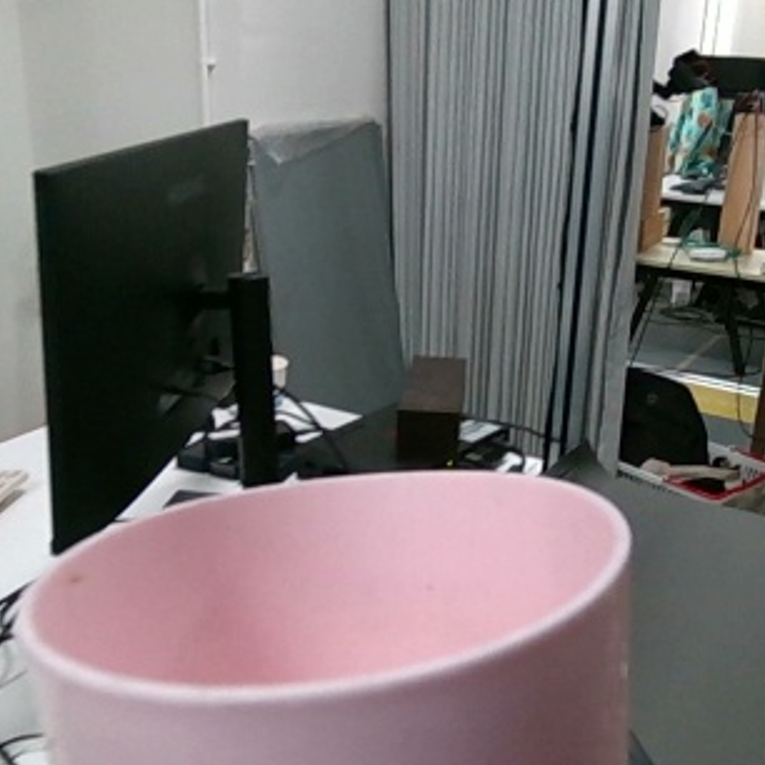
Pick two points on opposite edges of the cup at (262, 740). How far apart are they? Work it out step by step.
True span ≈ 6.1 cm
Edges: (47, 743), (627, 735)
Span in pixels = sqrt((627 - 47)^2 + (743 - 735)^2) = 580 px
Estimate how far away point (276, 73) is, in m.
2.270
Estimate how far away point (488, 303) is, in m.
2.651
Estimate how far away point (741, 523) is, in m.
1.229
